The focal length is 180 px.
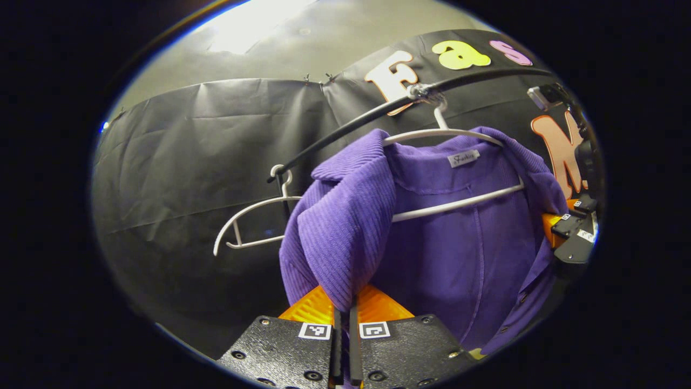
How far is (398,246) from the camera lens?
0.558 ft

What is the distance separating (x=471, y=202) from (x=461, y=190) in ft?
0.069

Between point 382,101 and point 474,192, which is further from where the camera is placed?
point 382,101

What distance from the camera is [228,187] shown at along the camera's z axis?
421 millimetres

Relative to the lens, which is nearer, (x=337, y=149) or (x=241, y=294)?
(x=241, y=294)

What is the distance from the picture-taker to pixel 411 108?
508 mm

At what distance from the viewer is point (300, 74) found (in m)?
0.736

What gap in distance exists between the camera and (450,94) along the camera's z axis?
1.279 ft

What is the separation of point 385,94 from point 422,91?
0.502m

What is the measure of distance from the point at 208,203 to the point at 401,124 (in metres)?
0.696

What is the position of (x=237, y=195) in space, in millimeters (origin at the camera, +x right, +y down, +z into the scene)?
(-312, -7, 433)

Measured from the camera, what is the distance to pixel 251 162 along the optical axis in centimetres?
48.3

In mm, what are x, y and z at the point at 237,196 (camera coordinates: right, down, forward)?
(-312, -5, 432)

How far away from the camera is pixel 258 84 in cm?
56.0

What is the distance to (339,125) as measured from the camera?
2.406ft

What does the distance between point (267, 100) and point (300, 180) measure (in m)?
0.441

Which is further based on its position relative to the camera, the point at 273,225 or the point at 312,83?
the point at 312,83
